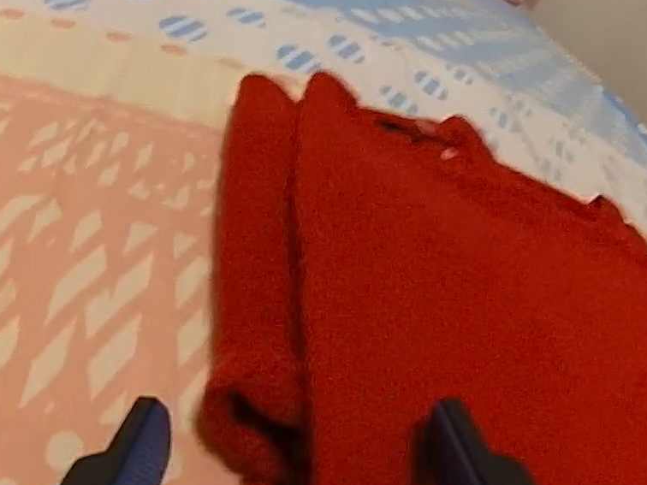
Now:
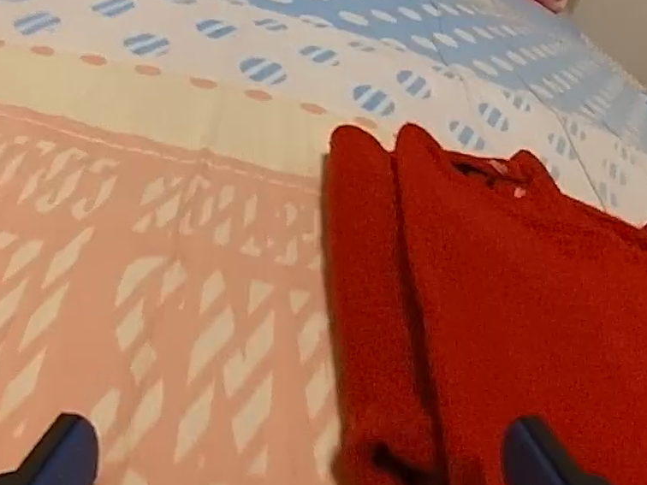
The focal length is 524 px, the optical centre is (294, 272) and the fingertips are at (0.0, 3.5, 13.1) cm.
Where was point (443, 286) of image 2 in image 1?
[338, 233]
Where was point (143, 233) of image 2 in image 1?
[26, 173]
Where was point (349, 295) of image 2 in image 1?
[235, 239]
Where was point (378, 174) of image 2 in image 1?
[280, 120]
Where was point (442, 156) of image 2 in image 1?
[362, 111]
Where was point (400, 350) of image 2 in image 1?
[276, 294]
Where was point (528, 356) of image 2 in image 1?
[437, 310]
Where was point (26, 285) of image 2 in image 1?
out of view
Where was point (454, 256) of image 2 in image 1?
[359, 206]
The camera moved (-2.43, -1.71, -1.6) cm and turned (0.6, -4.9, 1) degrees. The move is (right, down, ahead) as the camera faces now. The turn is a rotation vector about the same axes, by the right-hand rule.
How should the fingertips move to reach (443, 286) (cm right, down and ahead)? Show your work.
Match in image 1: (338, 233)
Lens distortion: too large to triangulate
Depth ≈ 17.8 cm
Right of the camera = (x - centre x) × depth / focal length = (443 - 294) × 17.8 / 524 = 5.1 cm
Down from the camera = (y - centre y) × depth / focal length = (286 - 272) × 17.8 / 524 = 0.5 cm
Offset = (right, down, depth) - fingertips = (5.1, 0.5, 17.8) - (0.0, 3.5, 13.1) = (5.1, -3.0, 4.7) cm
Would the fingertips close on that exact spot? no
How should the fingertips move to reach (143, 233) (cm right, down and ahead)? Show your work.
Match in image 1: (26, 173)
Lens distortion: too large to triangulate
Depth ≈ 18.9 cm
Right of the camera ≈ -5.6 cm
Down from the camera ≈ -1.5 cm
Offset = (right, down, depth) - fingertips = (-5.6, -1.5, 18.9) - (0.0, 3.5, 13.1) = (-5.6, -5.0, 5.8) cm
Would the fingertips close on that exact spot? no
